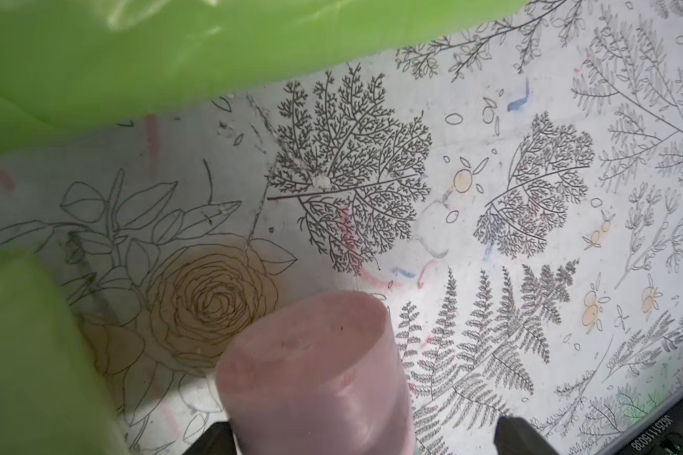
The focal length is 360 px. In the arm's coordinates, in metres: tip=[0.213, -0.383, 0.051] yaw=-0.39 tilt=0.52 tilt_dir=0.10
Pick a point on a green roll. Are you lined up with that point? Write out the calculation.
Green roll: at (31, 25)
Spot straight below the gripper: (362, 434)
Error right in the image ≈ -0.051 m
Error up in the image ≈ 0.085 m
Image right, in the arm's axes = (cos(yaw), sin(yaw)) = (cos(-0.39), sin(-0.39)) = (0.925, -0.380)
Image up, in the arm's axes = (-sin(yaw), cos(yaw)) = (0.380, 0.925)
Move = error right · image right + error up · image up = -0.051 · (0.925, -0.380) + 0.085 · (0.380, 0.925) = (-0.015, 0.098) m
Goal = tip + move = (0.213, -0.383) + (-0.015, 0.098) = (0.198, -0.285) m
Length of the move = √((-0.015)² + 0.098²) = 0.099 m
Lined up (within 0.02 m)? 0.099 ≥ 0.02, so no
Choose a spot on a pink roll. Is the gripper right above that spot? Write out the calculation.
Pink roll: at (311, 378)
Spot straight below the gripper: (362, 434)
Error right in the image ≈ -0.014 m
Error up in the image ≈ 0.021 m
Image right, in the arm's axes = (cos(yaw), sin(yaw)) = (cos(-0.39), sin(-0.39)) = (0.925, -0.380)
Image up, in the arm's axes = (-sin(yaw), cos(yaw)) = (0.380, 0.925)
Move = error right · image right + error up · image up = -0.014 · (0.925, -0.380) + 0.021 · (0.380, 0.925) = (-0.005, 0.025) m
Goal = tip + move = (0.213, -0.383) + (-0.005, 0.025) = (0.208, -0.358) m
Length of the move = √((-0.005)² + 0.025²) = 0.025 m
Lined up (within 0.02 m)? 0.025 ≥ 0.02, so no
